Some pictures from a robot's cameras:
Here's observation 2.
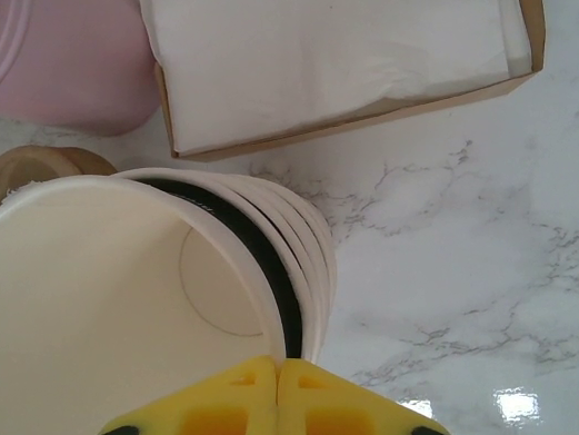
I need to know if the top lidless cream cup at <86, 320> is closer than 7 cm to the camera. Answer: No.
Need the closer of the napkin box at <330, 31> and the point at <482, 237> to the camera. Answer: The napkin box at <330, 31>, it seems.
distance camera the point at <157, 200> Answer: Approximately 9.4 cm.
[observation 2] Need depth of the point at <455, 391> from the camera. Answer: It's about 29.6 cm away.
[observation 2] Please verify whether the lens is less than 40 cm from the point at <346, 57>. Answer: Yes.
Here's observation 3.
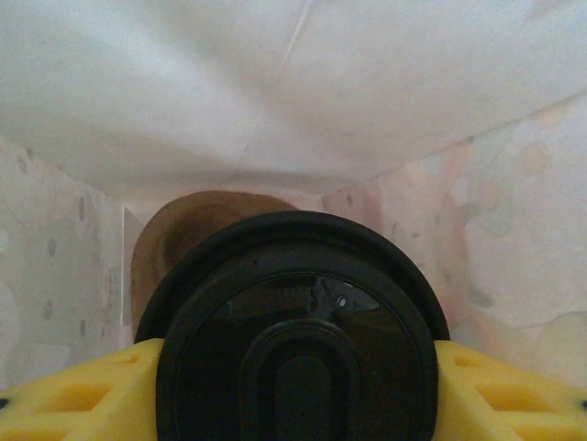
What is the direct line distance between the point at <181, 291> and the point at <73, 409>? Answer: Straight line: 3.6 cm.
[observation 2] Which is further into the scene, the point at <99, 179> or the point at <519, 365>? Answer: The more distant is the point at <519, 365>.
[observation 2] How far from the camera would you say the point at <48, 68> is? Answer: Maybe 20.5 cm.
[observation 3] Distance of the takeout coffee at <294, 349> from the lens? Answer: The depth is 8.2 cm.
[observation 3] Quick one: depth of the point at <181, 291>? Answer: Looks like 9.6 cm.
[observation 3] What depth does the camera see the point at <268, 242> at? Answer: Depth: 9.5 cm.
